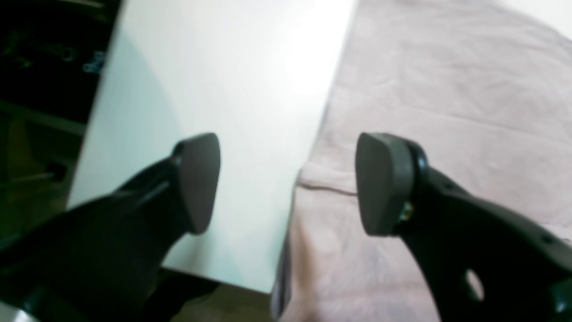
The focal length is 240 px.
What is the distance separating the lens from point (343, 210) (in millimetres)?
222

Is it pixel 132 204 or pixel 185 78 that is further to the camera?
pixel 185 78

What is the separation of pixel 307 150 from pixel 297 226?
0.069m

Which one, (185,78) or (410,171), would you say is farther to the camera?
(185,78)

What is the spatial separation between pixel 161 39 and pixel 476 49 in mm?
291

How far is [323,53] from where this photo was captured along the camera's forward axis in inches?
8.75

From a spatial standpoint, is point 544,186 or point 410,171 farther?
point 544,186

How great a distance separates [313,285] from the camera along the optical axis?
221mm

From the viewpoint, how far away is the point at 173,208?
0.079m

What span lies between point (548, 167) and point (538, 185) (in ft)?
0.067

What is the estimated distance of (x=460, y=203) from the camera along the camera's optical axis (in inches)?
2.51

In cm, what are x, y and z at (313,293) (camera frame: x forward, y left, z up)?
(22.1, -2.1, -11.8)

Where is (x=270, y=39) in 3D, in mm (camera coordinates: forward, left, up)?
(224, 19, 115)

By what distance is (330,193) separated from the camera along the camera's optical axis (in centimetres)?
22.3

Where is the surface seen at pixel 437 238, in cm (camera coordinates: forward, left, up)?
(7.2, -4.4, -2.2)

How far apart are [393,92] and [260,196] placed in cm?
15.3

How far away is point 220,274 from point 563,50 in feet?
1.261

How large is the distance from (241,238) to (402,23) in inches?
9.66

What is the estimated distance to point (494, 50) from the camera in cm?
22.2

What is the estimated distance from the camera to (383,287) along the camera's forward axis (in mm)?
224

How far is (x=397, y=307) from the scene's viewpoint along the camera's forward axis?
22.4 centimetres
